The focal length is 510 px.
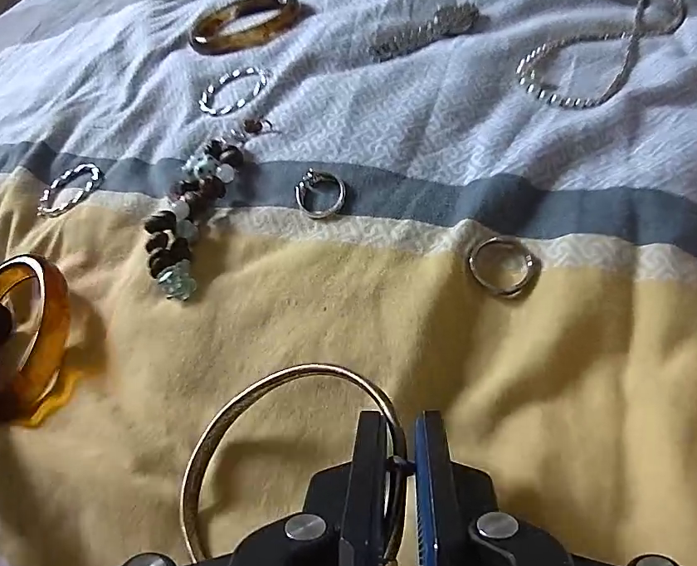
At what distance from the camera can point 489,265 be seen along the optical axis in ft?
0.526

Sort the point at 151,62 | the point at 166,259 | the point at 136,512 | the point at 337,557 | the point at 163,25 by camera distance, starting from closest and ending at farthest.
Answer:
the point at 337,557
the point at 136,512
the point at 166,259
the point at 151,62
the point at 163,25

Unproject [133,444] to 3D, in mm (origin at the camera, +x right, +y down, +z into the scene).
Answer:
(-69, 50, 146)

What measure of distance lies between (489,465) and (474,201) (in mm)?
93

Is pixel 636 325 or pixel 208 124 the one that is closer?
pixel 636 325

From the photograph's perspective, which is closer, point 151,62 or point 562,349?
point 562,349

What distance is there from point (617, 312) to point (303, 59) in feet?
0.672

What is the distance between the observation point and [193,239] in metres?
0.198

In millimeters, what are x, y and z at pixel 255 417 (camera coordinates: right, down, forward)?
(-28, 39, 147)

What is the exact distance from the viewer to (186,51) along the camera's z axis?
0.997ft

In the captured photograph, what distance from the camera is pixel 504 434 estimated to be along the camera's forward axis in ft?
0.425

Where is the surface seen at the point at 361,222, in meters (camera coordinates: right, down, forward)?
(0.004, -0.022, 0.182)

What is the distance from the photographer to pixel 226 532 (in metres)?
0.124

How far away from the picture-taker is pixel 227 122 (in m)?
0.240

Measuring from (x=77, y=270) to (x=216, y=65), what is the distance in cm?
14.7

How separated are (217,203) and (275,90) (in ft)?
0.247

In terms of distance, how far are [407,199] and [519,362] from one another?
7.5cm

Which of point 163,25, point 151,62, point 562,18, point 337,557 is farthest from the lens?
point 163,25

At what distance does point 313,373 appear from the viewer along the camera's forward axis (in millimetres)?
150

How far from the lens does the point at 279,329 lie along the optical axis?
0.163 m

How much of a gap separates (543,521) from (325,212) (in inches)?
5.05

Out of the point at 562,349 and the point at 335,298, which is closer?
the point at 562,349

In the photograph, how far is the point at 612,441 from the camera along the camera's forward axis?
4.74 inches
